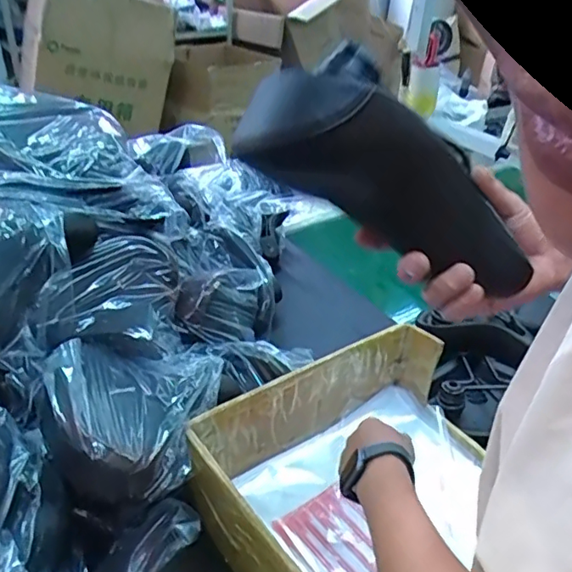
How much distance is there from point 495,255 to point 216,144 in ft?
2.723

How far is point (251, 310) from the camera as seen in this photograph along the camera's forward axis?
1.050 meters

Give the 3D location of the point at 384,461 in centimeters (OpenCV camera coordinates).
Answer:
(10.1, 17.9, 56.6)

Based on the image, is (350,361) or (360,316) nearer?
(350,361)

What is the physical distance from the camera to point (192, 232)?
1107 mm

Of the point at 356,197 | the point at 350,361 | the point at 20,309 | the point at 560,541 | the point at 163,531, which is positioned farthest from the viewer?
the point at 350,361

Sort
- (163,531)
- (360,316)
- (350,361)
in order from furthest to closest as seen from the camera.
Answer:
(360,316) > (350,361) > (163,531)

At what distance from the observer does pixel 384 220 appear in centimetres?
42.0

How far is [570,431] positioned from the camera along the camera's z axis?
0.814ft

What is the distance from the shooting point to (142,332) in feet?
2.608

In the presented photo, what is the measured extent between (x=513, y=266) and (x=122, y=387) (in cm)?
52.1

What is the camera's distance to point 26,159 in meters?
0.786

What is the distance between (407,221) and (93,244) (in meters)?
0.511

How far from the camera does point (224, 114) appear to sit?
2762 mm

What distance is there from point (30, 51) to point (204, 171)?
53.45 inches

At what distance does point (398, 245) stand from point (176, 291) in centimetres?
49.0

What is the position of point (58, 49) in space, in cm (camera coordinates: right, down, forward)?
(-90.1, -93.5, 219.2)

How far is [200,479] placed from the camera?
0.691m

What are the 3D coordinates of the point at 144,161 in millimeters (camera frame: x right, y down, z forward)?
(-258, -227, 1012)

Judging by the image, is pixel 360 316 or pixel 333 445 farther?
pixel 360 316

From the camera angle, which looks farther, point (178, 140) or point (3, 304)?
point (178, 140)

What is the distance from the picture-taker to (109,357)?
761 mm

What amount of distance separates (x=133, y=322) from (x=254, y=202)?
679mm
